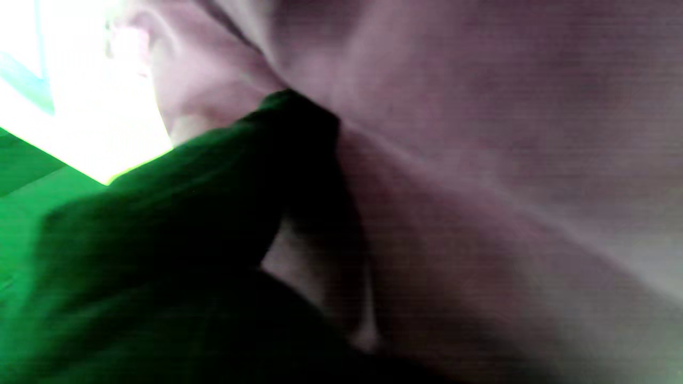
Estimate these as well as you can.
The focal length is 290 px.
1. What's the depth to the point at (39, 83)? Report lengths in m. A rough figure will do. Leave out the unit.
0.44
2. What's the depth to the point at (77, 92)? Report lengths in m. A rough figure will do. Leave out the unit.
0.45
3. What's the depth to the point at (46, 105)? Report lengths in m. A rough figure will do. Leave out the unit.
0.45
